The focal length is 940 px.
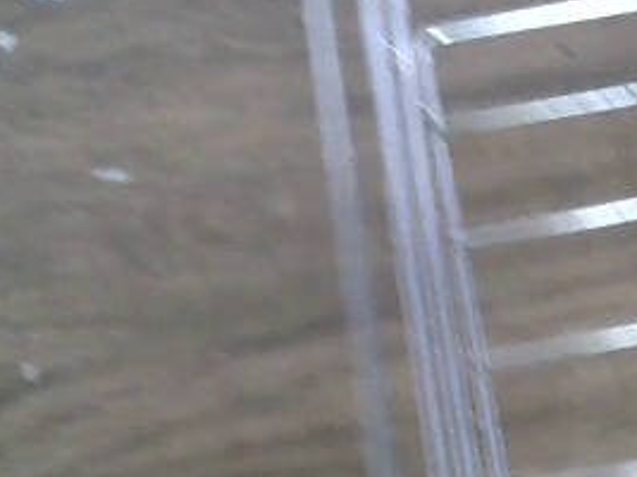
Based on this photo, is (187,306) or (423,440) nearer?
(423,440)

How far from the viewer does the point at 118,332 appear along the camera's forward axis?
0.255m

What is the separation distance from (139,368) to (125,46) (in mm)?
100

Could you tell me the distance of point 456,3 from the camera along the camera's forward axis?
0.277m

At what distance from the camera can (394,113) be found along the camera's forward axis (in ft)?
0.874

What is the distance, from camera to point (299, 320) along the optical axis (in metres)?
0.248

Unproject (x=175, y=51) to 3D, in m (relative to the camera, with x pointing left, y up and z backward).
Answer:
(0.042, 0.055, -0.286)

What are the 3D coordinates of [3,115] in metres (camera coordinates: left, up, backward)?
(0.092, 0.036, -0.287)

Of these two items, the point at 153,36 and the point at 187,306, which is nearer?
the point at 187,306

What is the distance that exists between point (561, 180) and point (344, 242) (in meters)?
0.061

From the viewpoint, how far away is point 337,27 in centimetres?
28.0

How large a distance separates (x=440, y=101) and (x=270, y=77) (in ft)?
0.164

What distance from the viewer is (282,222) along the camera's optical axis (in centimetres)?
25.9

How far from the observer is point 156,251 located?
262mm

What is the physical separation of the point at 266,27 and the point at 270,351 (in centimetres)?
10.0

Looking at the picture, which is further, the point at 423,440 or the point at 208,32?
the point at 208,32

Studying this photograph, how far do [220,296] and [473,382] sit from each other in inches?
2.82

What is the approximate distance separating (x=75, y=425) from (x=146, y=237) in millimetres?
54

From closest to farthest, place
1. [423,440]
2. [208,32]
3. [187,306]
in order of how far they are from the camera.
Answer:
1. [423,440]
2. [187,306]
3. [208,32]

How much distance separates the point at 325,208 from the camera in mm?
259

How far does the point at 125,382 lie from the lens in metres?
0.250

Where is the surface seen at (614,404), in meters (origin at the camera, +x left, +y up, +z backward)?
(-0.074, -0.041, -0.226)

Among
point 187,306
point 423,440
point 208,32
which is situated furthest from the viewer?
point 208,32
